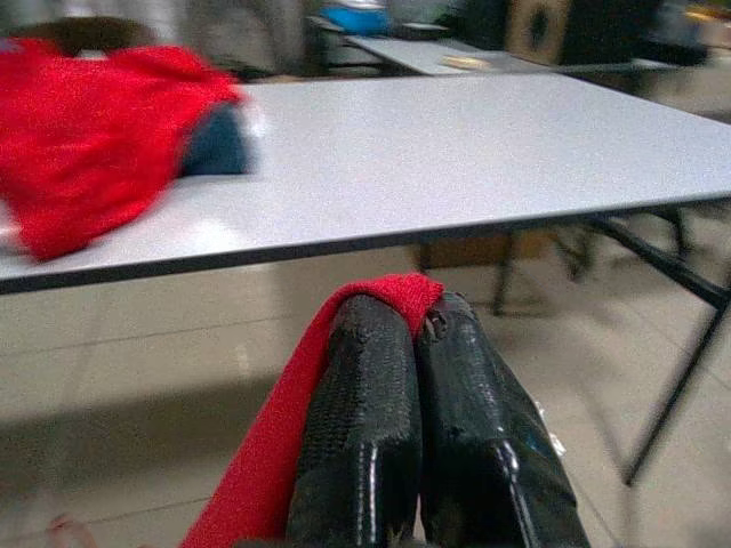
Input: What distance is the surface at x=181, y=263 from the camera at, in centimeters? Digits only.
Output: 40.0
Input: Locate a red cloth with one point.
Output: x=378, y=295
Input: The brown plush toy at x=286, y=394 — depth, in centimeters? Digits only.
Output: not in view
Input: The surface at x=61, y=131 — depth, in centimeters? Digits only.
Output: 42.3
